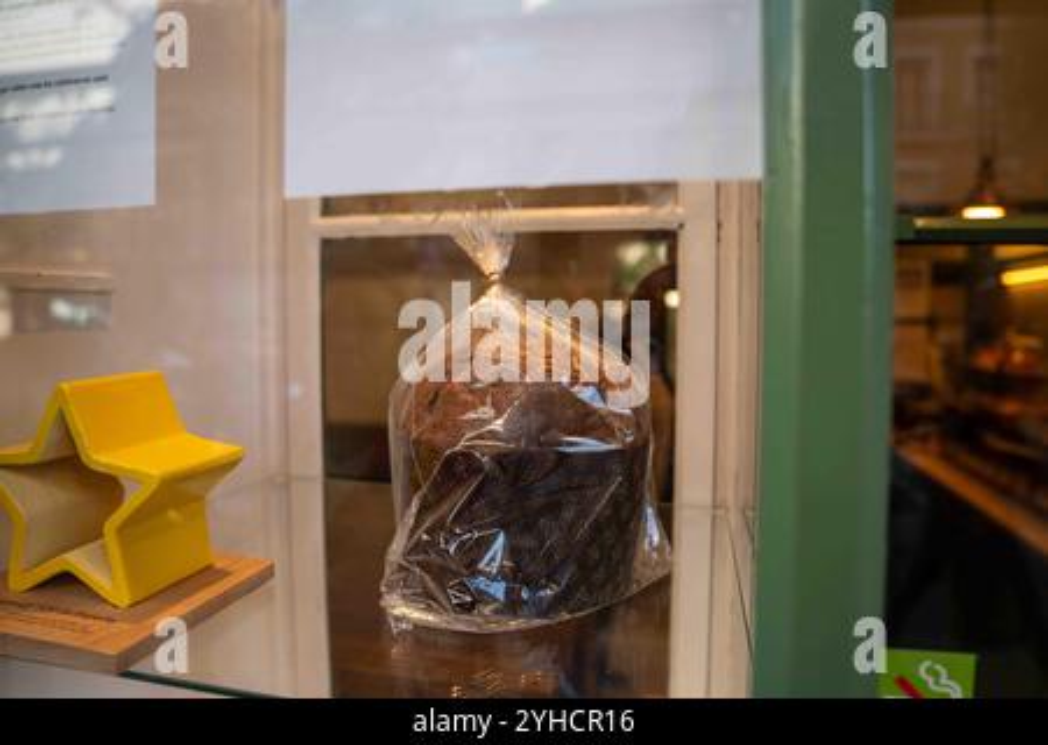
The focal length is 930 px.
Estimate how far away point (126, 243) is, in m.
0.82
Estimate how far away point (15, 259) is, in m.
0.73
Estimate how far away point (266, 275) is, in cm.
97.8
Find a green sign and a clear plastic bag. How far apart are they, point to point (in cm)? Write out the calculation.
Green sign: pixel (928, 676), depth: about 72.3 cm
Clear plastic bag: pixel (518, 471), depth: about 67.1 cm
Gap across the image: about 35.8 cm
Depth gap = 72.3 - 67.1 = 5.2 cm
Total distance = sqrt(gap across the image^2 + depth gap^2) = sqrt(35.8^2 + 5.2^2) = 36.2 cm
